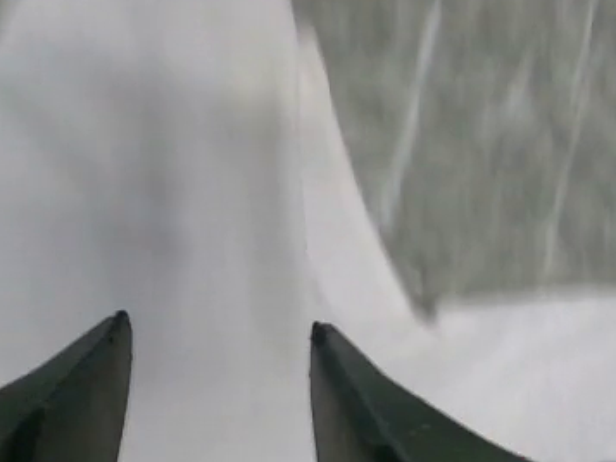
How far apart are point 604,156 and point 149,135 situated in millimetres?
253

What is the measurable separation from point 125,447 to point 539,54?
26.4 centimetres

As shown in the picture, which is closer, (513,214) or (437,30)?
(437,30)

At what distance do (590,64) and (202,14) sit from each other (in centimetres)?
21.1

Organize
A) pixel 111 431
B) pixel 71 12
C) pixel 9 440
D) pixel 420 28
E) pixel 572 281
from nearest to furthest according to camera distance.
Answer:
pixel 9 440
pixel 111 431
pixel 71 12
pixel 420 28
pixel 572 281

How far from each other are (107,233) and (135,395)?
69 mm

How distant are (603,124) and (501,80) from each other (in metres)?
0.077

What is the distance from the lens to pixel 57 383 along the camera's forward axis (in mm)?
100

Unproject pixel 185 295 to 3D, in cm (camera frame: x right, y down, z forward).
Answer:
(-4.9, 2.6, 26.7)

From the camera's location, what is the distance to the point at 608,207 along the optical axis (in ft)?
1.271

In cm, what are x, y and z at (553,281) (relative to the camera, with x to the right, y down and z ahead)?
(13.2, 2.8, 37.9)

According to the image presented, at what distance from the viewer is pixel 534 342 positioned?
1.254ft

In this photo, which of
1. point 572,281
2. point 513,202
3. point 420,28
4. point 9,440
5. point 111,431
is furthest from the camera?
point 572,281

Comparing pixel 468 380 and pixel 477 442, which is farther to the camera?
pixel 468 380

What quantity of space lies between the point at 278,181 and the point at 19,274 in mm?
107

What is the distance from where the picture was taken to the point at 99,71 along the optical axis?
0.233m

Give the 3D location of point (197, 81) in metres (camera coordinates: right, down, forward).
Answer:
(-0.042, -0.056, 0.253)

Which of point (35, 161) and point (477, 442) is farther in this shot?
point (35, 161)

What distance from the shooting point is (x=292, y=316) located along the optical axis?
29.6 cm

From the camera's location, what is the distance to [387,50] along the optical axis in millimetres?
295

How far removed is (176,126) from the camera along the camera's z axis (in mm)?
251

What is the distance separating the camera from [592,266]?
1.288 feet

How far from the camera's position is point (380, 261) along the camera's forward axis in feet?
1.027
